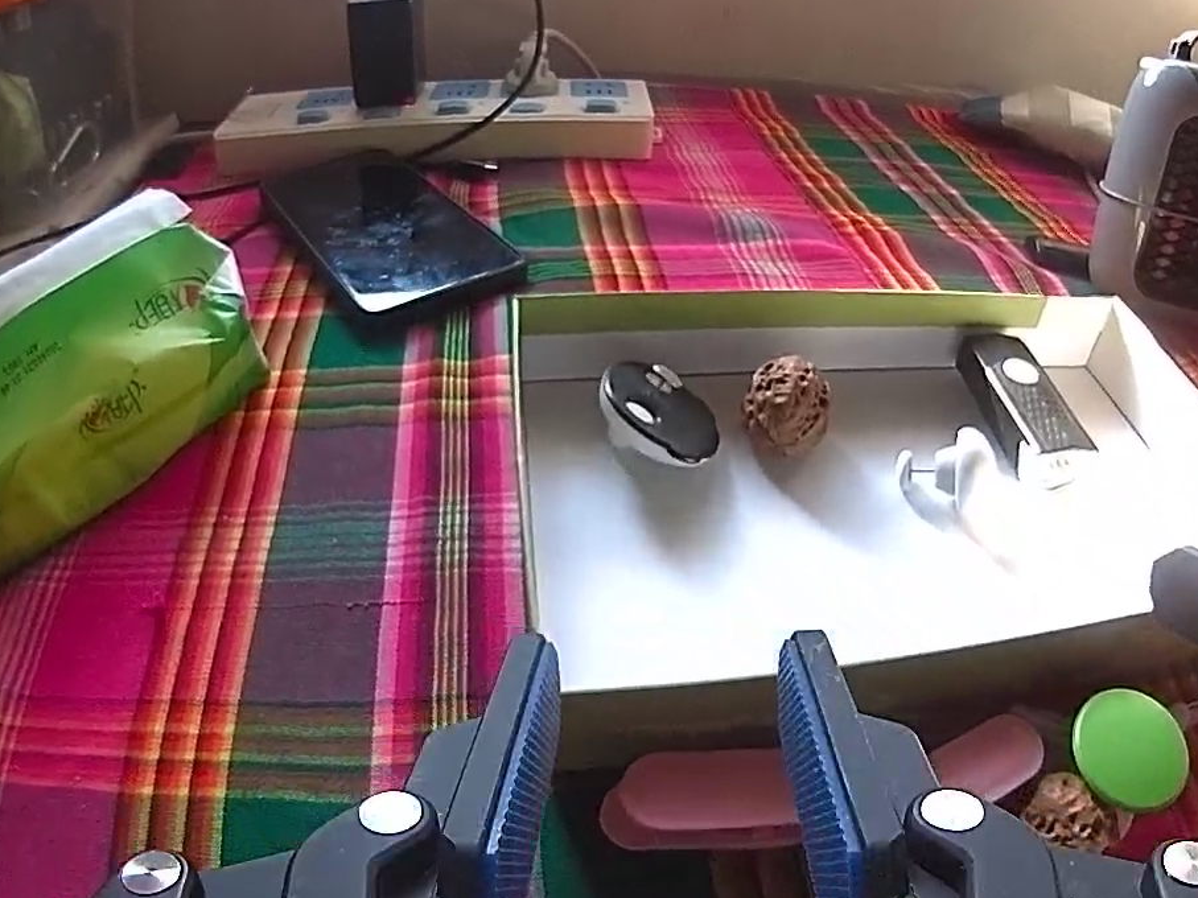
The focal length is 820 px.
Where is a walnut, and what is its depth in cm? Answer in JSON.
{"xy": [783, 407], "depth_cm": 23.0}
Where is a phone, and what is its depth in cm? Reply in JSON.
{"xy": [391, 238], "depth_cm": 31.4}
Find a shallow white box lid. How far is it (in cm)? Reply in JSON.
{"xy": [801, 609], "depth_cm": 20.5}
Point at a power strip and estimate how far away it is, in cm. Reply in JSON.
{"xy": [437, 119], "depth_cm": 38.6}
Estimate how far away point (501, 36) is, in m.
0.483
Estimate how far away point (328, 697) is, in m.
0.174
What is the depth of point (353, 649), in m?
0.185
